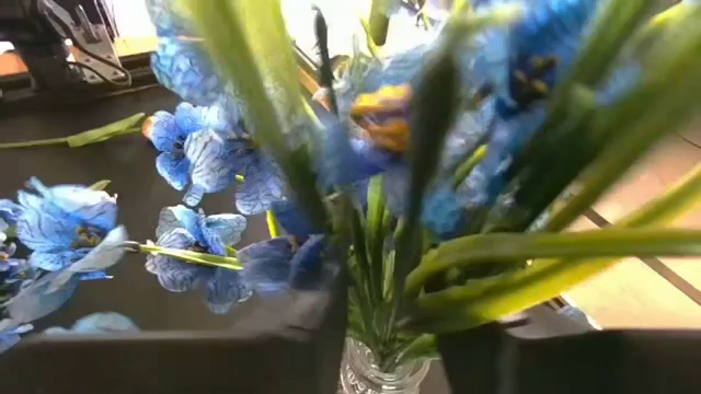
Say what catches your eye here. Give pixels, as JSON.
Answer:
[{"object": "green stems", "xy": [377, 246]}]

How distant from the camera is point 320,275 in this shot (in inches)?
3.19

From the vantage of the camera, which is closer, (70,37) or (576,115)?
(576,115)

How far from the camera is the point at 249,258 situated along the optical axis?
0.107 m

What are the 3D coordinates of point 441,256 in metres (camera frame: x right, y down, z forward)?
(0.020, 0.014, 0.084)

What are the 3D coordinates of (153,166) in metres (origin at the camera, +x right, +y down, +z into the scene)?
(-0.268, -0.042, 0.463)

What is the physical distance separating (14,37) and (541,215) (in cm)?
61.8

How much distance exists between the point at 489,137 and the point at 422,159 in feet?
0.051

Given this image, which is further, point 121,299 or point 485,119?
point 121,299

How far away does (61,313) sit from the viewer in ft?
1.081

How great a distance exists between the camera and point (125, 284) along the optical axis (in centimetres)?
35.6

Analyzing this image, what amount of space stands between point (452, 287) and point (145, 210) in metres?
0.433

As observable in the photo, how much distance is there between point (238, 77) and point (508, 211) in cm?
6.9

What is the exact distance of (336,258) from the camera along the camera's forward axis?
0.297 feet

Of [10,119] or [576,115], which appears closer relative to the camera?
[576,115]

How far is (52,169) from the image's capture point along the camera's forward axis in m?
0.442

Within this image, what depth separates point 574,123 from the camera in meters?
0.073

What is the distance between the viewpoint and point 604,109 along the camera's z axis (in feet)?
0.231
